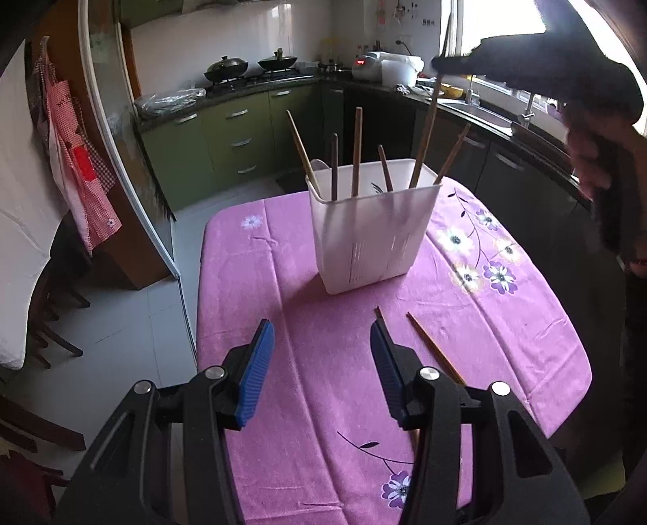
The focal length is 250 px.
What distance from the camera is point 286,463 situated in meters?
0.203

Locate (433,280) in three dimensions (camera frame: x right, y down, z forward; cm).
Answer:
(17.0, 2.8, 35.8)

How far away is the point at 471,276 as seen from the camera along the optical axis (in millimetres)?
359

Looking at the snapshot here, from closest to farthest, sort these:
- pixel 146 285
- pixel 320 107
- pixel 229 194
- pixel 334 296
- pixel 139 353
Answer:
pixel 334 296
pixel 139 353
pixel 146 285
pixel 320 107
pixel 229 194

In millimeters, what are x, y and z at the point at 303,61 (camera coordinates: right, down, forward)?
(-175, -1829, 1722)

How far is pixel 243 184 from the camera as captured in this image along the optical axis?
5.914 feet

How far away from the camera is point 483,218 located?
45.9 cm

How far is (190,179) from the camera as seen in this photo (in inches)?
60.51

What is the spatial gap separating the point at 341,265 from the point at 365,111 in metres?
1.346

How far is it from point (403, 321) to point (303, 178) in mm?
1772

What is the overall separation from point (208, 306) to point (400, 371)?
0.325 meters

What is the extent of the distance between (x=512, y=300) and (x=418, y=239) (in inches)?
8.32

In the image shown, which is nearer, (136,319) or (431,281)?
(431,281)

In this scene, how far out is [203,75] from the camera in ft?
4.508

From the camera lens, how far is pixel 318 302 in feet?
1.120

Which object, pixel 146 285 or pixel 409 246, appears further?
pixel 146 285

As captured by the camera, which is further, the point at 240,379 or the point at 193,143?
the point at 193,143

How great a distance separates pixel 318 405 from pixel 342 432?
0.043 m

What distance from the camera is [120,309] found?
114.9cm

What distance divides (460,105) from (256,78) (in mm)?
1429

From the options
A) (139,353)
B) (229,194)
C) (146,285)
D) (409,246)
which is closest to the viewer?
(409,246)

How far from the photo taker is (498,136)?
2.214 feet

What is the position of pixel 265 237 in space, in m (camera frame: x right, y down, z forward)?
(-0.102, -0.043, 0.429)
